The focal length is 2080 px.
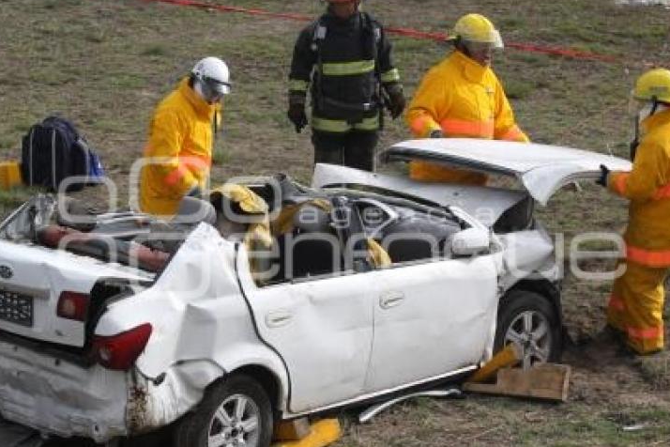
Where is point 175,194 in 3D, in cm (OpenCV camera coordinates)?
(-94, -17, 1224)

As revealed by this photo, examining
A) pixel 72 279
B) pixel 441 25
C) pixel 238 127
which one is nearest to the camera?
pixel 72 279

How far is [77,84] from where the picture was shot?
21640 millimetres

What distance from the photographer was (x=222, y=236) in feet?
32.6

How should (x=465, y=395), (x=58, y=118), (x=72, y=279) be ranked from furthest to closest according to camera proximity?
1. (x=58, y=118)
2. (x=465, y=395)
3. (x=72, y=279)

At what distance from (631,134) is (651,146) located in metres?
8.07

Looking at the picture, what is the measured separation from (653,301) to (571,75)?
10758 mm

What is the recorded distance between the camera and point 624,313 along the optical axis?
12615 millimetres

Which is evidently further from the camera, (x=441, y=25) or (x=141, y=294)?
(x=441, y=25)

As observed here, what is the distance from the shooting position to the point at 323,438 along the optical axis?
10.2m

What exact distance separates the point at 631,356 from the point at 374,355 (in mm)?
2671

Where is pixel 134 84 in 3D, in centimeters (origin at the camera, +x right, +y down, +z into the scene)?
(-209, -144, 2168)

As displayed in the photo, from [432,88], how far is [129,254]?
4.57 m

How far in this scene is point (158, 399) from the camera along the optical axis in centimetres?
887

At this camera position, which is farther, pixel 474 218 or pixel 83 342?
pixel 474 218

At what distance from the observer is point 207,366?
9.17 meters

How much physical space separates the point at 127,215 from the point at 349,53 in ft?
13.6

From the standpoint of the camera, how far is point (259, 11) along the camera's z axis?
2546cm

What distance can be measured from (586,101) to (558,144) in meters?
2.27

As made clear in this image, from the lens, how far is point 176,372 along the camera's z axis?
9.03 m

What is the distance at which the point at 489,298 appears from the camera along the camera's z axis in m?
11.2

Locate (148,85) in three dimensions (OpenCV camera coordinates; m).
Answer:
(-1.95, -1.44, 21.76)

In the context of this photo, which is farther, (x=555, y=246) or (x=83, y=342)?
(x=555, y=246)
